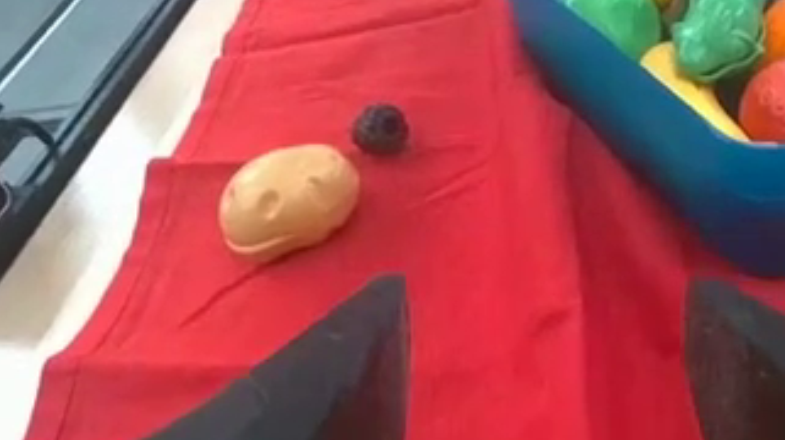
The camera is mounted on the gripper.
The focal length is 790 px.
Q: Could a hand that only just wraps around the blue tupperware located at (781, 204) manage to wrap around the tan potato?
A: yes
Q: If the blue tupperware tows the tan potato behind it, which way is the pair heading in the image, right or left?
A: right
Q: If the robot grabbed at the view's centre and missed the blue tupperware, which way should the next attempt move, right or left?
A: right
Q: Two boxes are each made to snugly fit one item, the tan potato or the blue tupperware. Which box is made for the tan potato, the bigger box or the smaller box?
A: the smaller box
